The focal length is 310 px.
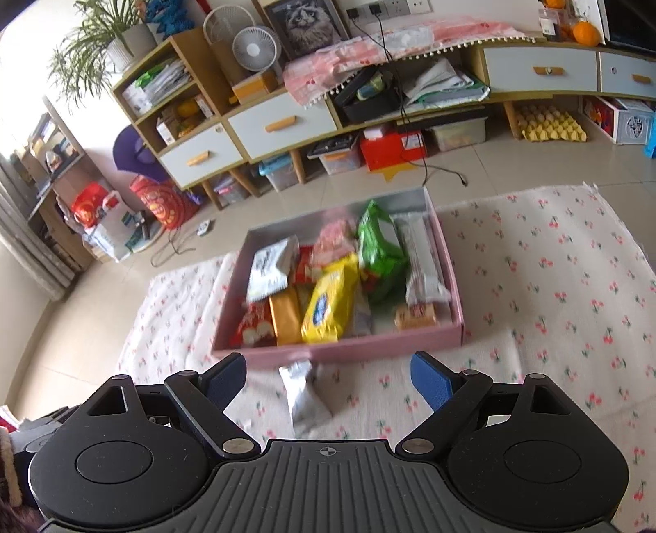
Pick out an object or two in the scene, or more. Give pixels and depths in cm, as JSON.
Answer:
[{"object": "white packet", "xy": [270, 267], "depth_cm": 33.7}, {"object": "green packet", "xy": [379, 245], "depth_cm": 28.8}, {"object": "cherry-print cloth", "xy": [553, 287], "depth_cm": 24.7}, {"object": "pink box", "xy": [349, 349], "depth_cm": 26.1}, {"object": "silver-white packet", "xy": [303, 393], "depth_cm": 26.4}, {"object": "yellow packet", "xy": [328, 303], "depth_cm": 27.9}]

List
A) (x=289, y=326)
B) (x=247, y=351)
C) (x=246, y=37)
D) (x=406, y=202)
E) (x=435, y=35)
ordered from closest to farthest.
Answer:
(x=247, y=351), (x=289, y=326), (x=406, y=202), (x=435, y=35), (x=246, y=37)

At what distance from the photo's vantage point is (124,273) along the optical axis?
4.814 feet

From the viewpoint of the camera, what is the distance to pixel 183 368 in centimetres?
36.5

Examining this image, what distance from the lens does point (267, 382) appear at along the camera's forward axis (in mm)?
304

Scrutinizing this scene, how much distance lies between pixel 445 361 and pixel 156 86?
1.22 meters

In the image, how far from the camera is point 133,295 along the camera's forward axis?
1270 mm

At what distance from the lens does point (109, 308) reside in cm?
131.7

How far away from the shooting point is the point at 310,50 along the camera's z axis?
36.33 inches

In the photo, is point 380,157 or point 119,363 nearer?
point 119,363

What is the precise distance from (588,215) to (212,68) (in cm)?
119.9

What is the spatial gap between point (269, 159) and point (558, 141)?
3.729ft

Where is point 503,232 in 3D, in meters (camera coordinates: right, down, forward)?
(0.202, -0.058, 0.312)

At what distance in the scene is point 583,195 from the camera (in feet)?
0.92

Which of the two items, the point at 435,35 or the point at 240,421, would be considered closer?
the point at 240,421

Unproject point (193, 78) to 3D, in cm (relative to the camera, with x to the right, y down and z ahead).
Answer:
(-47.2, -71.1, 81.8)

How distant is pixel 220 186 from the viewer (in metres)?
1.25

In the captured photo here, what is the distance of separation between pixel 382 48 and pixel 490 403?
3.295 ft
